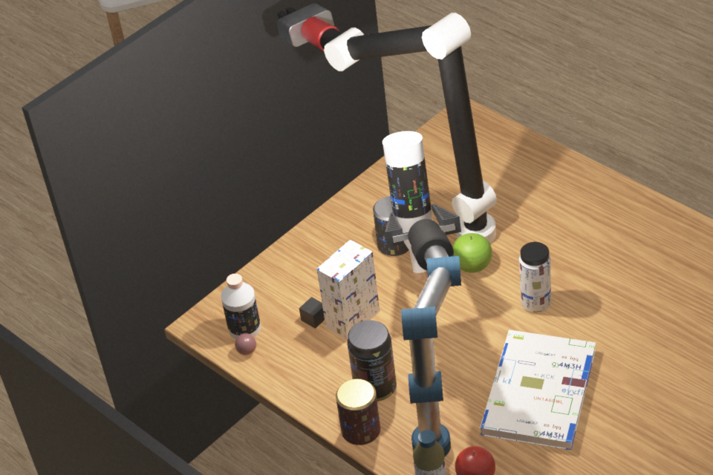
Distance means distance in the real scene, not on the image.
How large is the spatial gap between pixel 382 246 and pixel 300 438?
872mm

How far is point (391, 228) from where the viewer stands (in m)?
3.055

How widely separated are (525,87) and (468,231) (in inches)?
66.50

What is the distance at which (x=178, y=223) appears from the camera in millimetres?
3567

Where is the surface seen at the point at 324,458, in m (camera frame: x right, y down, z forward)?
(-0.078, 0.545, 3.974)

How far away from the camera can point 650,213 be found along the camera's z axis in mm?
3363

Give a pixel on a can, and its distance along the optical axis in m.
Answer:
[358, 412], 2.924 m

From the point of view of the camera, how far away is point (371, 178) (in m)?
3.524

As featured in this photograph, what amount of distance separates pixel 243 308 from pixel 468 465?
57.6 centimetres

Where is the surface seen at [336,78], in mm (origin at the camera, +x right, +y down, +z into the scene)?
(-46, -372, 3767)

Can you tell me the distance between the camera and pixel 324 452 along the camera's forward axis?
3988 millimetres

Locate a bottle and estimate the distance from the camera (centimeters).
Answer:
(408, 185), 308.2 centimeters

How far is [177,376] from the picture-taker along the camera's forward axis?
3.809 meters

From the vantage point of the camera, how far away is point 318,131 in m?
3.803

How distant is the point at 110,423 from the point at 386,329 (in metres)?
0.575

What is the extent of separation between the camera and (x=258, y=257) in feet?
11.093

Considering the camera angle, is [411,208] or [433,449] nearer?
[433,449]

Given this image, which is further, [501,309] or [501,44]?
[501,44]

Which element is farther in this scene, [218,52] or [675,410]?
[218,52]
